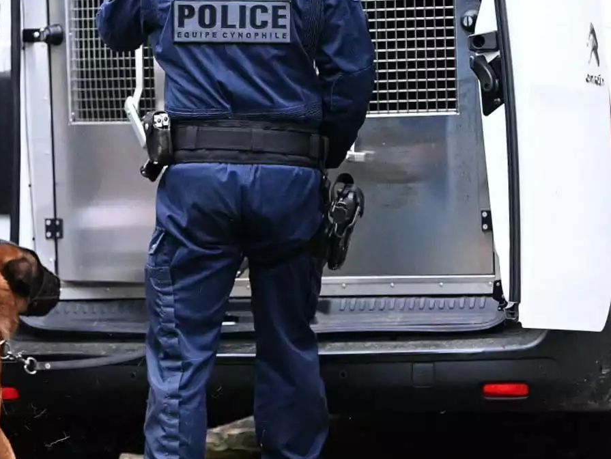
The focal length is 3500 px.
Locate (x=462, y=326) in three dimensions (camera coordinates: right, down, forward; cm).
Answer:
(42, 26, 940)

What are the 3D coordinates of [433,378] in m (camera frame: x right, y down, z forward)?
(0.34, 0.39, 9.26)

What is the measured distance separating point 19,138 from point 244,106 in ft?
5.14

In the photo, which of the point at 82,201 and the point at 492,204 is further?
the point at 82,201

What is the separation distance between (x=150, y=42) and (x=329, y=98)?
19.5 inches

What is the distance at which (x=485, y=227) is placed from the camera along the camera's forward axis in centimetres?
1028

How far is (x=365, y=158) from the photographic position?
10.5 meters

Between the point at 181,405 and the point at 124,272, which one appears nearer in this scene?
the point at 181,405

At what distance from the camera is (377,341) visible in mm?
9549

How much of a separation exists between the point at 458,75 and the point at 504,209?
120cm

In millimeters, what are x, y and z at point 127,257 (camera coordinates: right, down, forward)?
(-547, 85, 10741)

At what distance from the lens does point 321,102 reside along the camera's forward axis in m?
9.19

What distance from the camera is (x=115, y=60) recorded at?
421 inches

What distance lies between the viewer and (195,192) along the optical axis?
8972 mm

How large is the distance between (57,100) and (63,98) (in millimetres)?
18

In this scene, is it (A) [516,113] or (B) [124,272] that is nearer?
(A) [516,113]

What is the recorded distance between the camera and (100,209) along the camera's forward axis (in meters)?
10.8

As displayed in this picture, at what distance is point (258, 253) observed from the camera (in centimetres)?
919

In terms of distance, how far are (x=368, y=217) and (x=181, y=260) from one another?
1519 mm

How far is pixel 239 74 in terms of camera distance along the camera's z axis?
8.97 metres

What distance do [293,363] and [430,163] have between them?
1305mm
